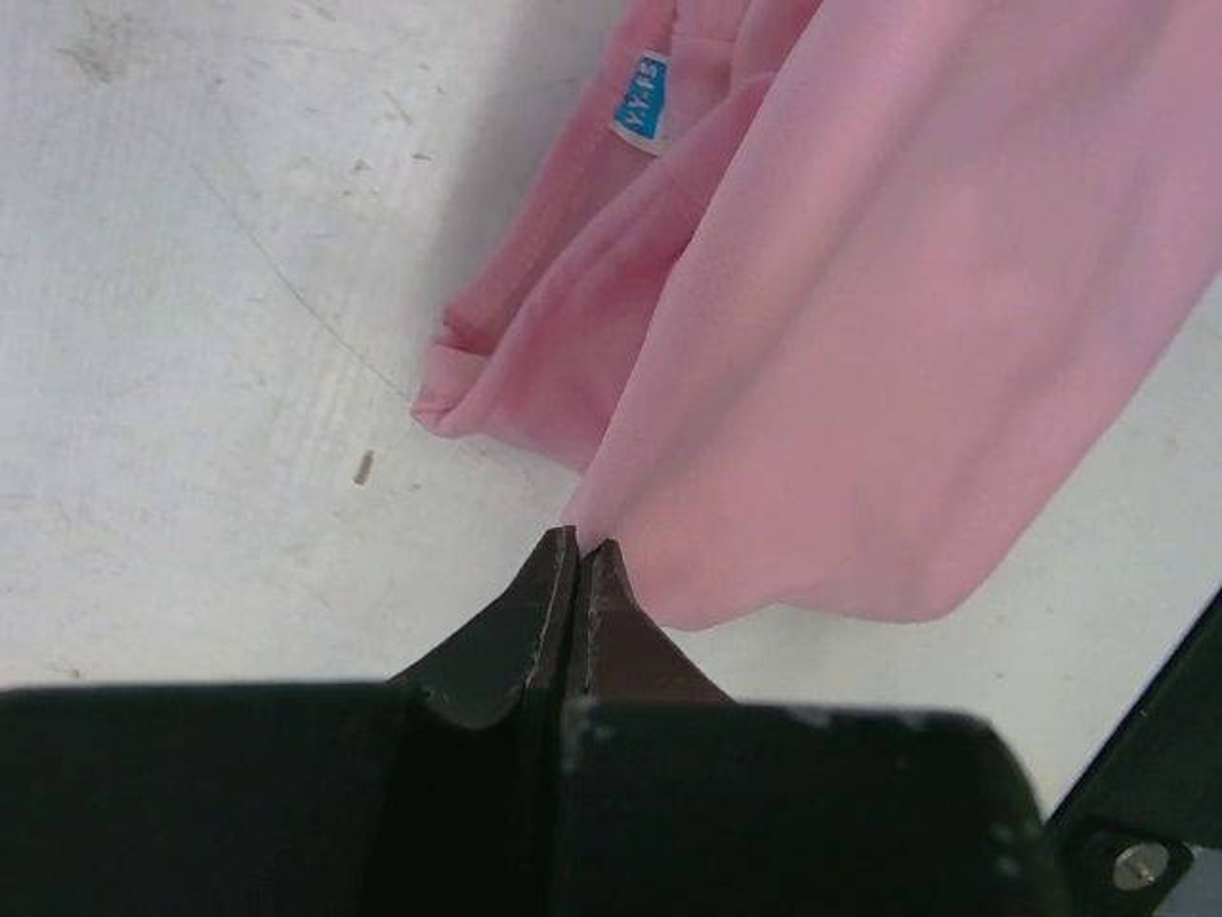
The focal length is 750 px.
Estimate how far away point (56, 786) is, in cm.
3.1
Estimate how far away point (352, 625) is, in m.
0.261
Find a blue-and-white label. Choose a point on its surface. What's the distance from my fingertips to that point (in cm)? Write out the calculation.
Where the fingertips would meet: pixel (581, 553), depth ≈ 14.9 cm
Blue-and-white label: pixel (638, 123), depth ≈ 21.2 cm
Ahead = object depth − fingertip depth = 21.2 − 14.9 = 6.3 cm
Right of the fingertips ≈ 1.4 cm
Down from the fingertips ≈ -11.5 cm
Total distance = √(ahead² + right² + down²) = √(6.3² + 1.4² + (-11.5)²) = 13.2 cm
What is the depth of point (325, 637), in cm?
26.1
